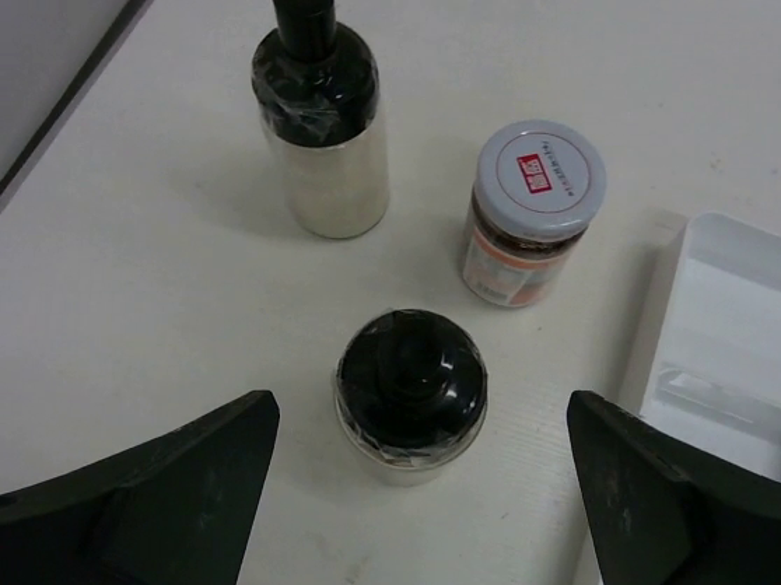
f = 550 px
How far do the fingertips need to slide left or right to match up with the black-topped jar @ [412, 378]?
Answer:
left by 3 millimeters
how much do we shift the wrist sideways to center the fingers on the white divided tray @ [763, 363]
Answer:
right by 203 millimeters
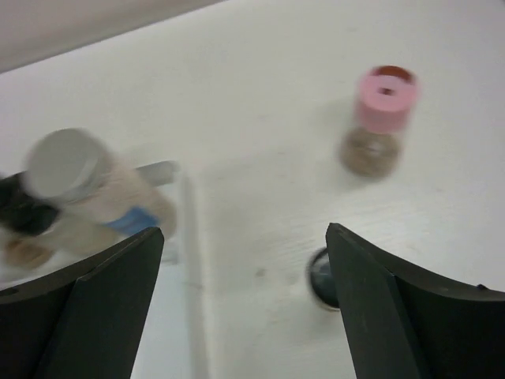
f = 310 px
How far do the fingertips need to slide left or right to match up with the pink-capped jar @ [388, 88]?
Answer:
right by 114 millimeters
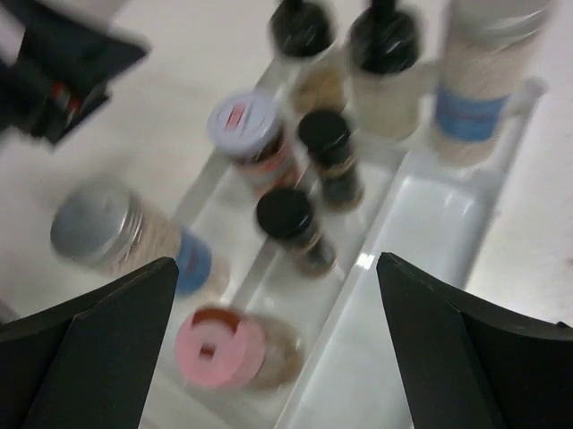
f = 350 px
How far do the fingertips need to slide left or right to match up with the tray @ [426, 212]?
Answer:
right by 130 millimeters
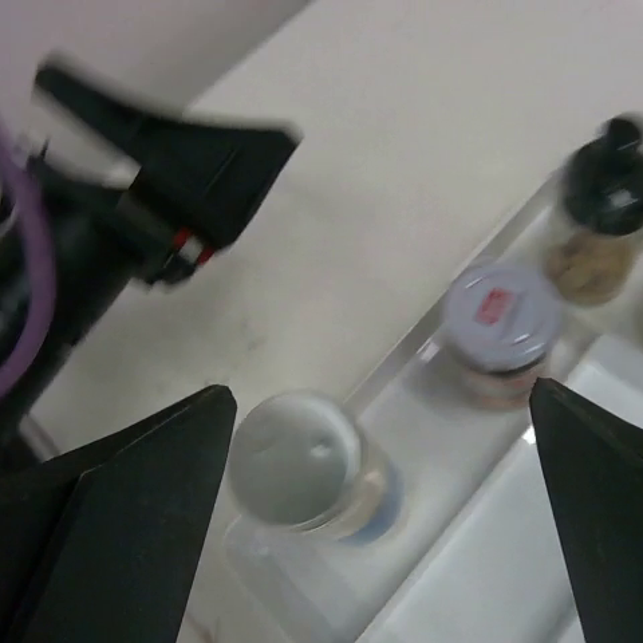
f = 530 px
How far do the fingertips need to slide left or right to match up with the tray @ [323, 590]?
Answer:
left by 43 millimeters
